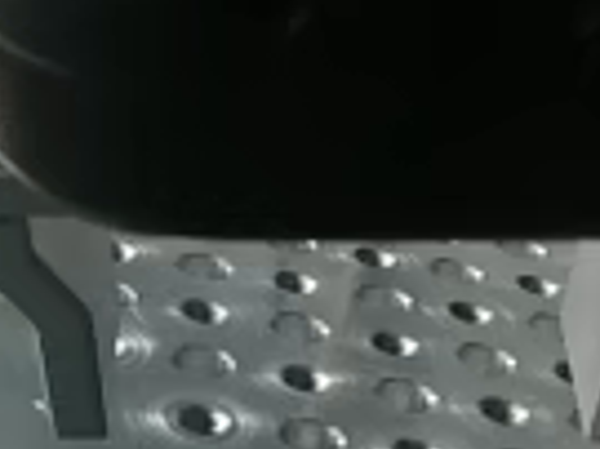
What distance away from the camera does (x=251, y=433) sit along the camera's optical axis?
6.57 inches

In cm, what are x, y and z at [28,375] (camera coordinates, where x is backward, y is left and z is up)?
(-16.7, 3.4, -1.9)

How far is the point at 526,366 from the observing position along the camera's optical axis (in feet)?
0.66

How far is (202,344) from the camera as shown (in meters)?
0.18

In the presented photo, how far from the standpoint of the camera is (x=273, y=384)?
0.18 m

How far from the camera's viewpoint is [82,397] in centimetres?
15.3

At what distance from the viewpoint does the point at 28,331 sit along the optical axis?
0.580 feet

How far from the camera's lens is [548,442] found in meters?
0.18

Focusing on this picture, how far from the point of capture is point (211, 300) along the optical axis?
19.7cm

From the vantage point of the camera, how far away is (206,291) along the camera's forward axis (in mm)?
198

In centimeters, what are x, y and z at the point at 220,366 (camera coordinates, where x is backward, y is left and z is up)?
(-18.1, 1.1, -1.9)

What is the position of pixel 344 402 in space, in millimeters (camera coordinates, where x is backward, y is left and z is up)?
(-179, -6, -24)
